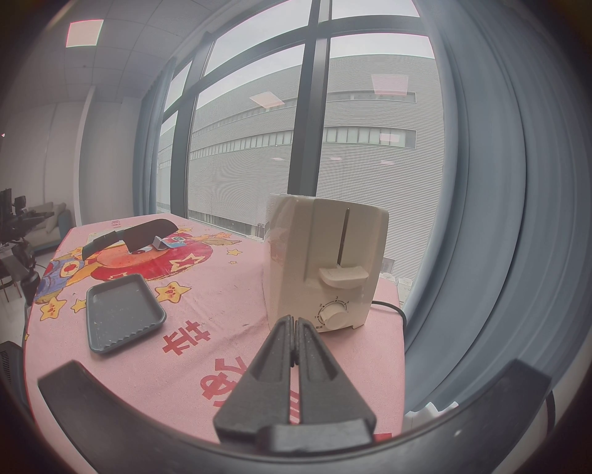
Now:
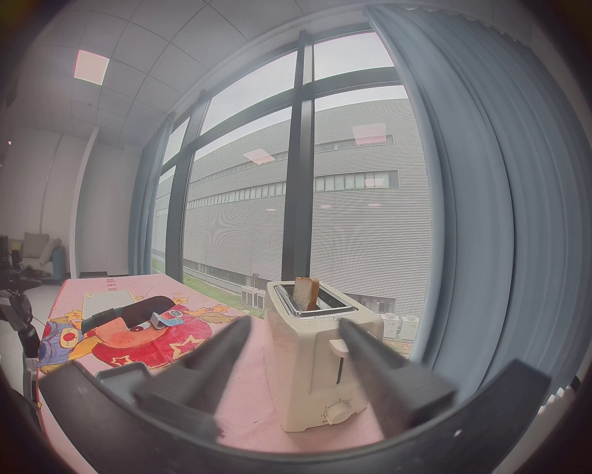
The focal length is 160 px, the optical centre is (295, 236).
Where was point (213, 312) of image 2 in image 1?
[216, 237]
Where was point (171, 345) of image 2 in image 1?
[171, 261]
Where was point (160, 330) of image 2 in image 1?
[162, 251]
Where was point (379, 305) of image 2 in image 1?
hidden
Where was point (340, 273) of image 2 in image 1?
hidden
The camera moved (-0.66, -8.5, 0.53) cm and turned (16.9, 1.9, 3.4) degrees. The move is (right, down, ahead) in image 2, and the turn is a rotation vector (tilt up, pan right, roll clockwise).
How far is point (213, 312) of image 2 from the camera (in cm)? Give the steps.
Same point in image 1: (216, 237)
Lens distortion: too large to triangulate
Depth: about 46.9 cm
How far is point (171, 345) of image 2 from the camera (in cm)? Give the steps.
Same point in image 1: (171, 261)
Lens distortion: too large to triangulate
Depth: about 25.7 cm
